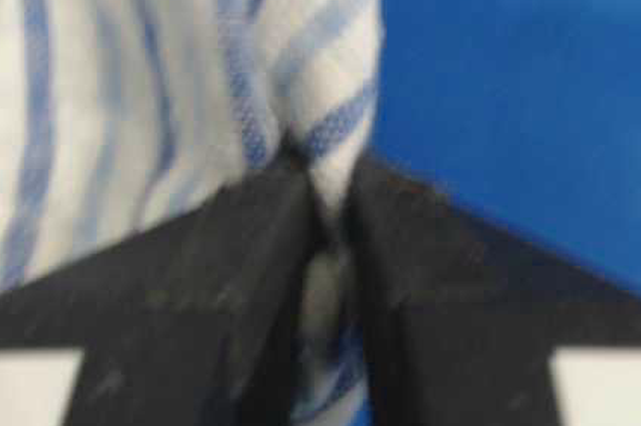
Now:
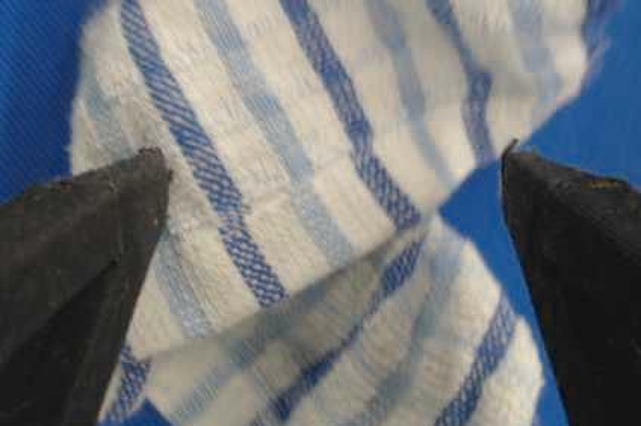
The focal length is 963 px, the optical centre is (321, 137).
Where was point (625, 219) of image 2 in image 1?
on the gripper
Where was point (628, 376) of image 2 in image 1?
on the gripper
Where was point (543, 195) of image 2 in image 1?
on the gripper
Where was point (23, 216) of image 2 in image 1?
on the gripper
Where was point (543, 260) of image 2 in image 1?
on the gripper
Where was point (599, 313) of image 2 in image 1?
on the gripper
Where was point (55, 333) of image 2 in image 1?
on the gripper
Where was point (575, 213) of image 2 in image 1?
on the gripper
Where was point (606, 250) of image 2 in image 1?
on the gripper
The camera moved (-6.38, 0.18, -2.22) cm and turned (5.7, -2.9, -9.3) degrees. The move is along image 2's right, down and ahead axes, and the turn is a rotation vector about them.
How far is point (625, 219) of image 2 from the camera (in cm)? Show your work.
Same point in image 1: it moves with the camera, so can't triangulate
Depth by eye ≈ 12.0 cm
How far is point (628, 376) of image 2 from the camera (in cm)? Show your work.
Same point in image 1: it moves with the camera, so can't triangulate
Depth by eye ≈ 12.9 cm
